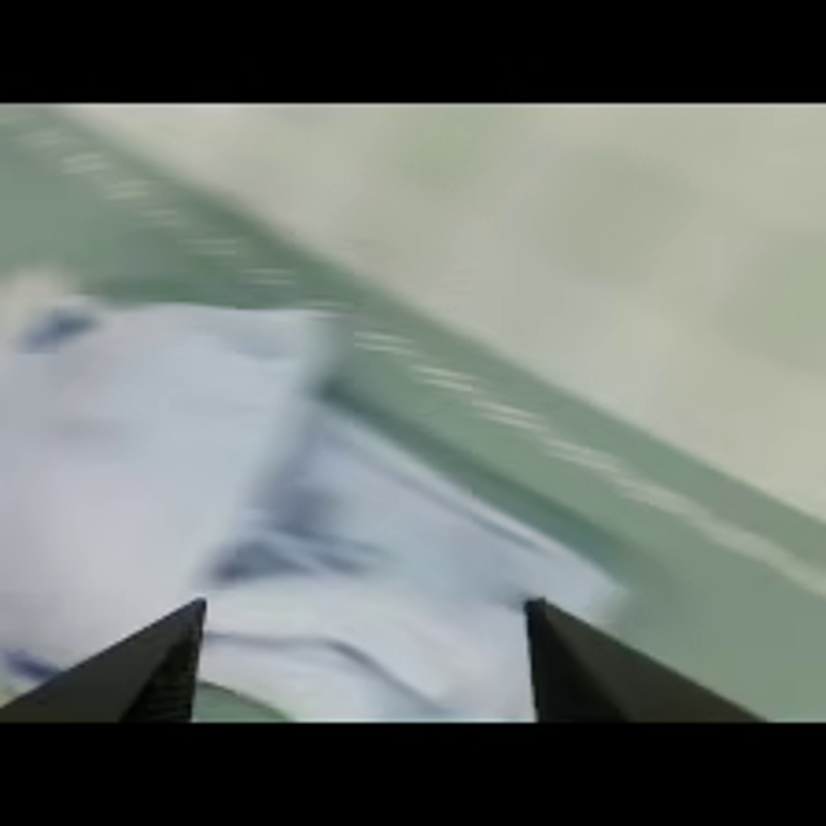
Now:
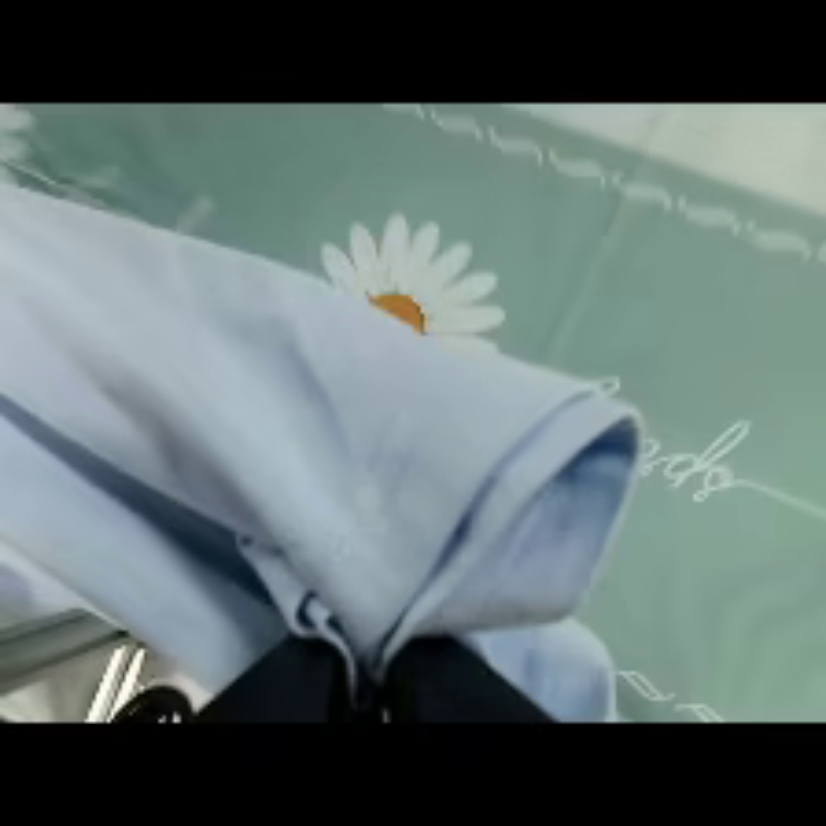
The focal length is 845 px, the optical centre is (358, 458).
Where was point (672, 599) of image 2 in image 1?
out of view
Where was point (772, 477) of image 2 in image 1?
out of view
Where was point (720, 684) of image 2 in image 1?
out of view
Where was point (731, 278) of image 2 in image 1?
out of view
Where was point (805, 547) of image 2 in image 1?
out of view
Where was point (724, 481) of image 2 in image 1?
out of view
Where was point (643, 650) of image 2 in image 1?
out of view
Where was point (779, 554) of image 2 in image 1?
out of view
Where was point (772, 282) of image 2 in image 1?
out of view
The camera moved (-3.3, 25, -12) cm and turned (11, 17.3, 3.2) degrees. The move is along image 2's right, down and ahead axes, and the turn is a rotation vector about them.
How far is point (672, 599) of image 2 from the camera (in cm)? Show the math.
Match in image 1: out of view, so can't triangulate
Estimated depth ≈ 43.2 cm
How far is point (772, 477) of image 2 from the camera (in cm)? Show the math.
Match in image 1: out of view, so can't triangulate
Estimated depth ≈ 41.9 cm
